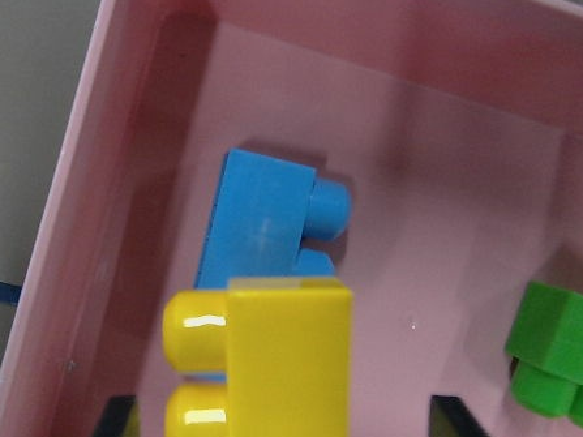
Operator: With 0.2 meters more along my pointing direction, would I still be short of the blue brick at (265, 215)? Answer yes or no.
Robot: no
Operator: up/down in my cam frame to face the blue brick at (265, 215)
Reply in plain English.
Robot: Move the hand up.
